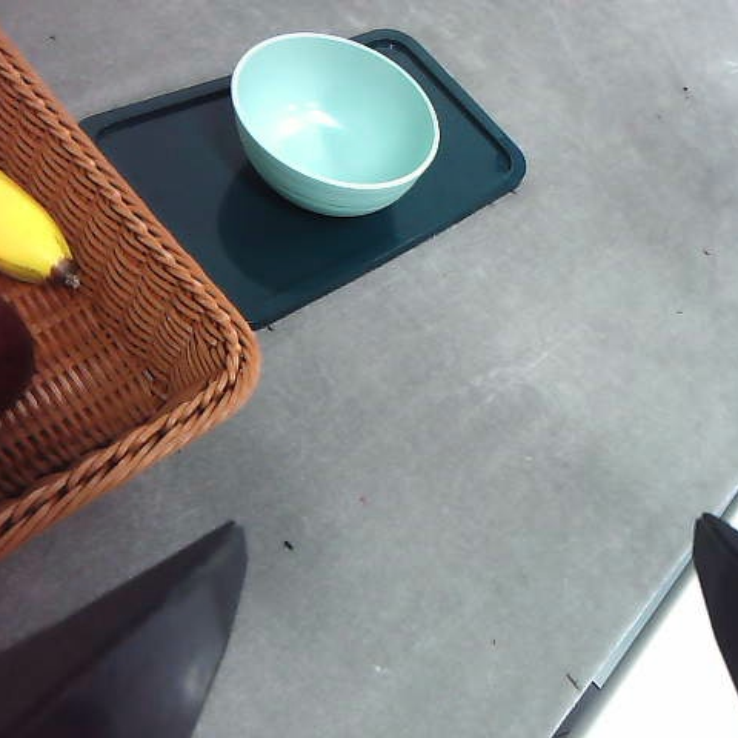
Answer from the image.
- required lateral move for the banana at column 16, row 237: Left.
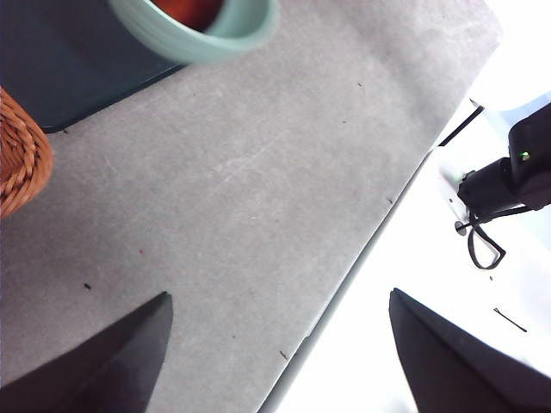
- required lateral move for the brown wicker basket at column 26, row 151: Left.
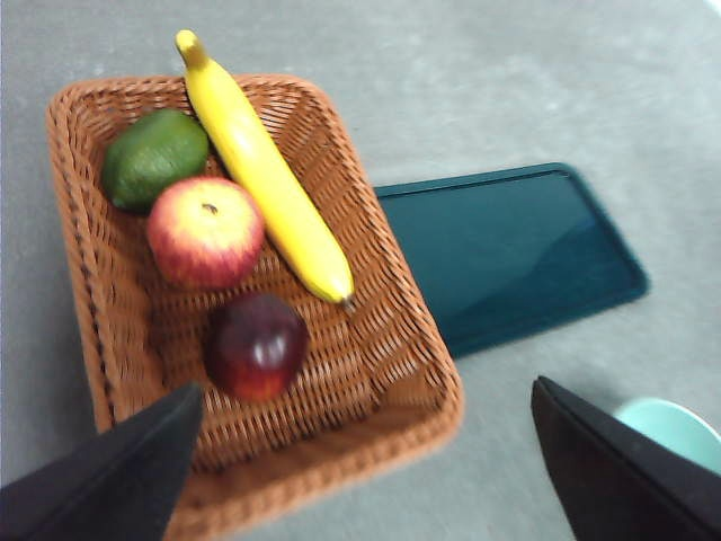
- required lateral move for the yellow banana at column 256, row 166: Left.
